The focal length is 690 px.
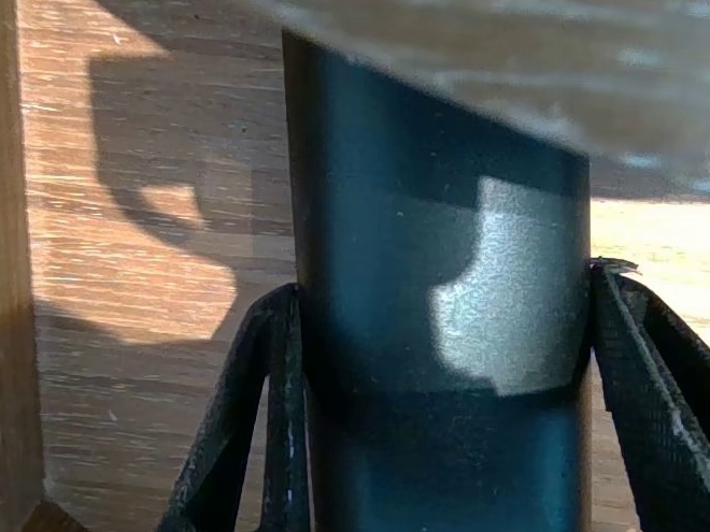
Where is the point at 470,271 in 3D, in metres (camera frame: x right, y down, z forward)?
(0.016, 0.001, 0.099)

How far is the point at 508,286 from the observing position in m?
0.101

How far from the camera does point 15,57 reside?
0.431ft

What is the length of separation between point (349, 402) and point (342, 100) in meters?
0.044

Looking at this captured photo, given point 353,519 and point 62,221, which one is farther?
point 62,221

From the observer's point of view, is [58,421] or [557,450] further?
[58,421]

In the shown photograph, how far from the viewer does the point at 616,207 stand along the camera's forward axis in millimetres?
136

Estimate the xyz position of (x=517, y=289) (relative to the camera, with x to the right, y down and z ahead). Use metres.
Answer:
(0.023, 0.003, 0.101)

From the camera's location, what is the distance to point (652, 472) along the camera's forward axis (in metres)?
0.087

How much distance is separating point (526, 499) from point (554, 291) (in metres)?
0.031

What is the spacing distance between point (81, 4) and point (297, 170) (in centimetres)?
6.0

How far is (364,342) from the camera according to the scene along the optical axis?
10.3 cm

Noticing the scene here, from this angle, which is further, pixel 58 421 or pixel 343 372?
pixel 58 421

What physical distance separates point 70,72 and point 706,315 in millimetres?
134

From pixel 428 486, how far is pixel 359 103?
0.057 meters

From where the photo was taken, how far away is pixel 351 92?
10.0 cm

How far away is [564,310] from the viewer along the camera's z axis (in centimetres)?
10.5

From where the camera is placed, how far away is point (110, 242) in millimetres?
145

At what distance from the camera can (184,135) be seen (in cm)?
13.7

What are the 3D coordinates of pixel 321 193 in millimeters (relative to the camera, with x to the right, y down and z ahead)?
(-5, -11, 104)

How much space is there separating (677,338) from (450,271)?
0.109 feet
